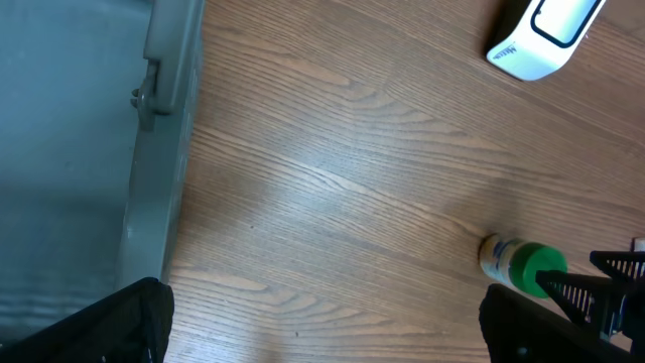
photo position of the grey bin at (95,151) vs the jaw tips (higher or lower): higher
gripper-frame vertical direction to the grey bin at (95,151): down
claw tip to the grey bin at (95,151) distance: 37.2 cm
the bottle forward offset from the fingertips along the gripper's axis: 26.3 cm
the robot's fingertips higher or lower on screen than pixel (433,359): higher
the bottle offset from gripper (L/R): right 24.5 cm
